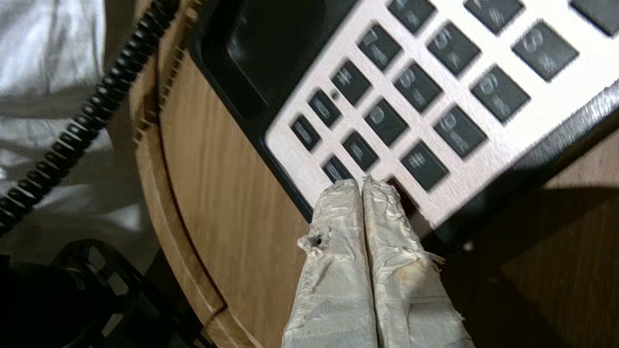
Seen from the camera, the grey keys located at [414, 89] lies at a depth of 12.4 centimetres.
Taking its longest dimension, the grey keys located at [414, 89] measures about 1.4 centimetres.
